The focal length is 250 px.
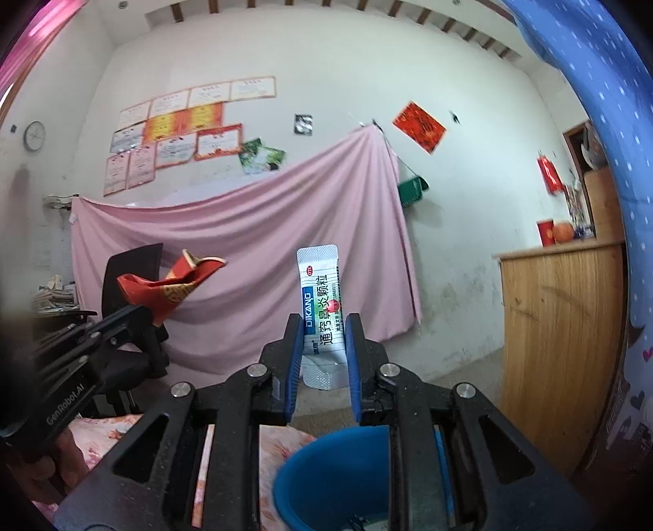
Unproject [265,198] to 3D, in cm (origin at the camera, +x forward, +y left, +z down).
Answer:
(114.6, 26.9, -29.3)

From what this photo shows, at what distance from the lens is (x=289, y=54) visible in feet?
4.274

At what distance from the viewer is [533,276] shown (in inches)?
18.42

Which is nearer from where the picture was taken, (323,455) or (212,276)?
(323,455)

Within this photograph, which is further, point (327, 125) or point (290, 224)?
point (327, 125)

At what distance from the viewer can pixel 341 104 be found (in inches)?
51.84

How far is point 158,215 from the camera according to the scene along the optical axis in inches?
40.57

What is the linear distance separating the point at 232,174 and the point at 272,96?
0.568m

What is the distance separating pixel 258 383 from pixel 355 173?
127.7cm

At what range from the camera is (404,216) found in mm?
1306

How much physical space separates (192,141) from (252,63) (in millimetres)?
711

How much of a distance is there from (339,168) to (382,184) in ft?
0.773

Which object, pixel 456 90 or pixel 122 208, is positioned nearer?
pixel 122 208

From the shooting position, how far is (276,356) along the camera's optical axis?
0.091 m

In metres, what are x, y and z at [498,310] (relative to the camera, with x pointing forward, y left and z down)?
(1.371, -1.200, 0.342)

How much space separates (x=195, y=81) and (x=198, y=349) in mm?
1618

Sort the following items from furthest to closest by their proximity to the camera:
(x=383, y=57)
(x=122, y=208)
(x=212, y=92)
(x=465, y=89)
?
(x=465, y=89), (x=383, y=57), (x=212, y=92), (x=122, y=208)

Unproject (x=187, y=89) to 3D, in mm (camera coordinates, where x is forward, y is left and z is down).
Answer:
(1171, 868, -1103)

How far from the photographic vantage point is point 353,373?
0.086 metres

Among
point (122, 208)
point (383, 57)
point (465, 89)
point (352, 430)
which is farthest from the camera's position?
point (465, 89)

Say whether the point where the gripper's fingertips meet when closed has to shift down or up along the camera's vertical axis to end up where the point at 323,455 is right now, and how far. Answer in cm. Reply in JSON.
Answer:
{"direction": "down", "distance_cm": 29.1}

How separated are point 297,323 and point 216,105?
5.144ft

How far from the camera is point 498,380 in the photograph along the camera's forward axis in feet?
3.254

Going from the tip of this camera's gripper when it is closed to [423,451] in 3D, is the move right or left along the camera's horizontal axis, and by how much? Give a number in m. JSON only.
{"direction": "right", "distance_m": 0.025}

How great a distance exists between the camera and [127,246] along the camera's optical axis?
100.3 centimetres

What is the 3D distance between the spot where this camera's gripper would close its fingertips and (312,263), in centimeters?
3.7

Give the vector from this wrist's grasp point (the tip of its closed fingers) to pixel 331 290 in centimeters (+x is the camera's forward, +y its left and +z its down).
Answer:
(0.3, -0.4, -2.0)
